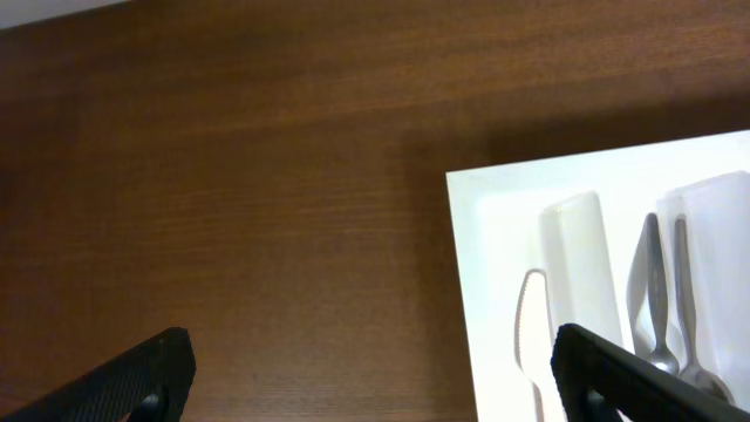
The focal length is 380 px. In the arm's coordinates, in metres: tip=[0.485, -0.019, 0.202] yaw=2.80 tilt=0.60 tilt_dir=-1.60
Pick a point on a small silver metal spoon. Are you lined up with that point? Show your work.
Small silver metal spoon: pixel (686, 311)
Going straight down, the gripper lands at: (428, 283)
Gap right in the image ≈ 0.179 m
Gap up in the image ≈ -0.015 m
Image right, in the arm's axes = (cos(yaw), sin(yaw)) = (cos(2.80), sin(2.80)) = (-0.942, 0.335)
Image up, in the arm's axes = (-sin(yaw), cos(yaw)) = (-0.335, -0.942)
Move = gap right * image right + gap up * image up = 0.179 * (-0.942, 0.335) + (-0.015) * (-0.335, -0.942) = (-0.164, 0.074) m
Goal = tip + move = (0.485, -0.019) + (-0.164, 0.074) = (0.321, 0.055) m
Distance to move = sqrt((-0.164)^2 + 0.074^2) = 0.180 m
Lined up (within 0.02 m)? 0.180 >= 0.02, so no
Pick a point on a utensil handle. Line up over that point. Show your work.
Utensil handle: pixel (683, 277)
Going straight down, the gripper lands at: (428, 283)
Gap right in the image ≈ 0.178 m
Gap up in the image ≈ 0.009 m
Image right, in the arm's axes = (cos(yaw), sin(yaw)) = (cos(2.80), sin(2.80)) = (-0.942, 0.335)
Image up, in the arm's axes = (-sin(yaw), cos(yaw)) = (-0.335, -0.942)
Move = gap right * image right + gap up * image up = 0.178 * (-0.942, 0.335) + 0.009 * (-0.335, -0.942) = (-0.171, 0.051) m
Goal = tip + move = (0.485, -0.019) + (-0.171, 0.051) = (0.314, 0.032) m
Distance to move = sqrt((-0.171)^2 + 0.051^2) = 0.178 m
Already lined up (within 0.02 m)? 0.178 >= 0.02, so no
